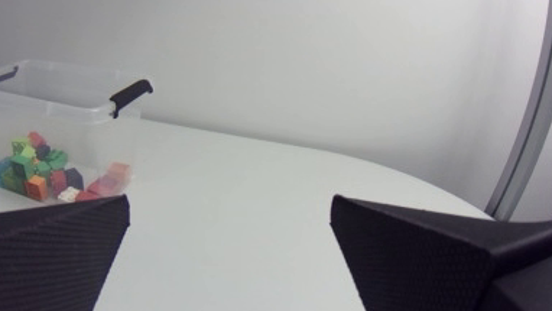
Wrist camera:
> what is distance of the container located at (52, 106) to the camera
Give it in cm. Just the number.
31
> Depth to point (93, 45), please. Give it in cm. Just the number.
70
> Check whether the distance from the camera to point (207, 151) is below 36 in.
Yes
